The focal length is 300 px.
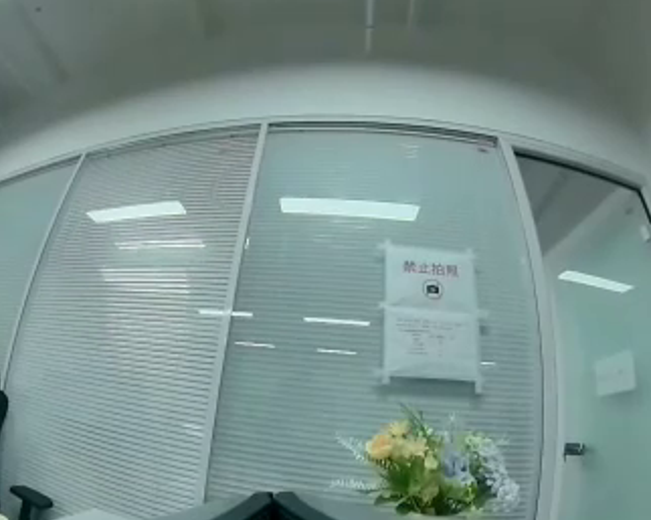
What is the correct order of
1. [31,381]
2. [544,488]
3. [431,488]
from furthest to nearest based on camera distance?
1. [31,381]
2. [544,488]
3. [431,488]

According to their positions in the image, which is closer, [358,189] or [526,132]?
[358,189]

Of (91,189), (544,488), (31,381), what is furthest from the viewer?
(91,189)

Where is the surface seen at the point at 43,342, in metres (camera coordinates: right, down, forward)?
(-1.182, 0.274, 0.938)

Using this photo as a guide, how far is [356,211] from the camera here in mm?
1171

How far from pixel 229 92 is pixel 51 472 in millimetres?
1959

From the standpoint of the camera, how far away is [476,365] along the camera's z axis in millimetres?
886

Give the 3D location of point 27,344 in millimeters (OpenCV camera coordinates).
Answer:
(-1296, 284, 934)

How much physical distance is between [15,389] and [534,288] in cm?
212.1

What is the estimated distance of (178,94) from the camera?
1.623m

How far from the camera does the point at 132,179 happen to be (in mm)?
1334

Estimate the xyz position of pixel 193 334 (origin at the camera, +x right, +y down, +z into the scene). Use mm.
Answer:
(-444, 237, 942)

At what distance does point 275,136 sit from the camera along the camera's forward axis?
4.572 feet

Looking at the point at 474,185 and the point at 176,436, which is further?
the point at 474,185

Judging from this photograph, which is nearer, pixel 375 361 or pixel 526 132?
pixel 375 361

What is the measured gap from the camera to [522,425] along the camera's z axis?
2.609 ft

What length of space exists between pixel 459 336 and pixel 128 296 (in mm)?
1190

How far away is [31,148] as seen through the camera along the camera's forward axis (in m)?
1.620

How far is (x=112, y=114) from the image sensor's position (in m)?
1.625

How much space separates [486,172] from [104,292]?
1.633 metres

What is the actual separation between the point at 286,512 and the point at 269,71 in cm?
195.4

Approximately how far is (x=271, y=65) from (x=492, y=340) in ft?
5.717

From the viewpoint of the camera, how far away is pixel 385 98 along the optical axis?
148.9cm
